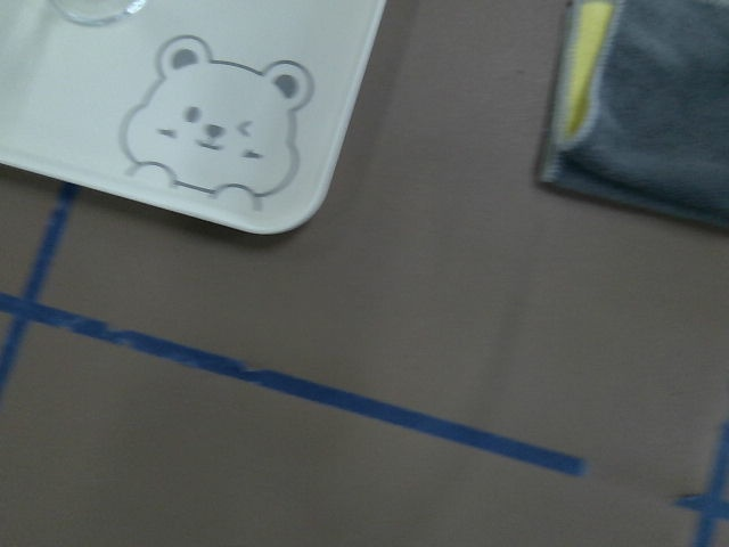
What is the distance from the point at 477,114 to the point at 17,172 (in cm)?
26.9

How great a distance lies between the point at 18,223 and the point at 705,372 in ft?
1.295

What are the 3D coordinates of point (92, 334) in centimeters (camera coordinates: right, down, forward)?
(-15.1, 3.5, 29.2)

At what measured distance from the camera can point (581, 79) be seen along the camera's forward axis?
0.300m

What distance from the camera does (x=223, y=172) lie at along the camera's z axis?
0.301 m

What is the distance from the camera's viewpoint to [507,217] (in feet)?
0.984

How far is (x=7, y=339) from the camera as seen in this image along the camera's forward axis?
0.292 m

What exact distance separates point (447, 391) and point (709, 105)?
0.702 ft

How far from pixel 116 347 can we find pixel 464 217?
0.678 ft

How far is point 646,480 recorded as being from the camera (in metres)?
0.279

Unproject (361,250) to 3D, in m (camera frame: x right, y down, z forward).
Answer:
(-0.002, -0.012, 0.297)

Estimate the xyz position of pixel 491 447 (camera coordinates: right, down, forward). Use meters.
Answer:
(0.067, 0.094, 0.282)

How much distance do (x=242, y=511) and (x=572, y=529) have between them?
0.573ft

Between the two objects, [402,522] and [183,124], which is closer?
[402,522]

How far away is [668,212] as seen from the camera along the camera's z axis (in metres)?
0.294

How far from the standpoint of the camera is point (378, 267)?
0.971 feet

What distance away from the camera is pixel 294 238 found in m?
0.298

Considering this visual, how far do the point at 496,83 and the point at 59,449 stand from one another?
31.9 cm

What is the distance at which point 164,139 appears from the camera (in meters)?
0.304
